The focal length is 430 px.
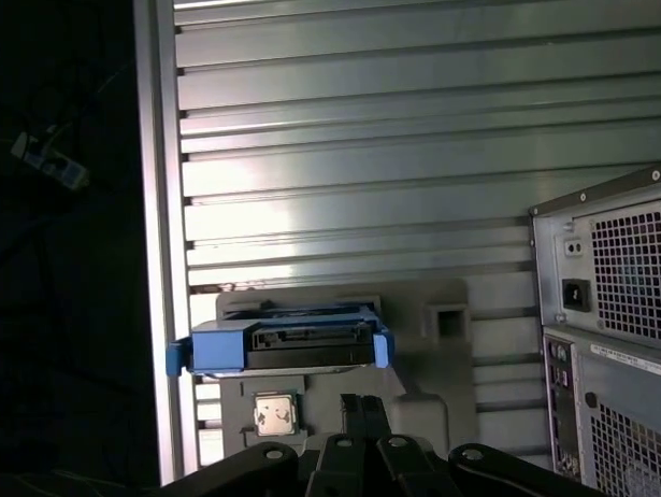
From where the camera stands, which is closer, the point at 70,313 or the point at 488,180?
the point at 488,180

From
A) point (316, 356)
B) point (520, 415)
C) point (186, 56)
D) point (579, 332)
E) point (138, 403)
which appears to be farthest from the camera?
point (138, 403)

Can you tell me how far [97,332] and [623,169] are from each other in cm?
128.4

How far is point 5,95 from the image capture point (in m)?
1.239

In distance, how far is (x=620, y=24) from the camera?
0.377m

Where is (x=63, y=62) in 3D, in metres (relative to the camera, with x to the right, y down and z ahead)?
(-0.787, -0.547, 1.245)

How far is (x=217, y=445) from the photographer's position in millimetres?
369

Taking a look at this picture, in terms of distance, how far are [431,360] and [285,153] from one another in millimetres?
222

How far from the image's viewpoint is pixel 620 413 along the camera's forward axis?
259 millimetres

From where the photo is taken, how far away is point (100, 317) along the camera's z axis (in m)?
1.205

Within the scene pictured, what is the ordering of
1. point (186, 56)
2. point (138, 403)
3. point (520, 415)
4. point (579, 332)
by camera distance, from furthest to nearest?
point (138, 403) > point (186, 56) > point (520, 415) > point (579, 332)

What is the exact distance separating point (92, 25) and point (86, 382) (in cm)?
104.6

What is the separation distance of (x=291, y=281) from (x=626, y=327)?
25.0 cm

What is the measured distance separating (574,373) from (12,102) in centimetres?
154.1

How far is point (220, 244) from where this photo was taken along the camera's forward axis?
380 mm

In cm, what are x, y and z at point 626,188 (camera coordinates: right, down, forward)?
(16.9, -3.4, 24.1)

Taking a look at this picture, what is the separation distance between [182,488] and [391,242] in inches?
11.96

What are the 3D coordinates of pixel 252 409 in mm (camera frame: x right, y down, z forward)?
(-66, 136, 358)

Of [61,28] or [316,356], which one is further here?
[61,28]

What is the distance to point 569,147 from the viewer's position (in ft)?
1.227

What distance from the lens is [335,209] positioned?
37.8 cm

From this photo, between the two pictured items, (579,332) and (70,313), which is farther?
(70,313)

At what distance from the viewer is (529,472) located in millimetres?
99
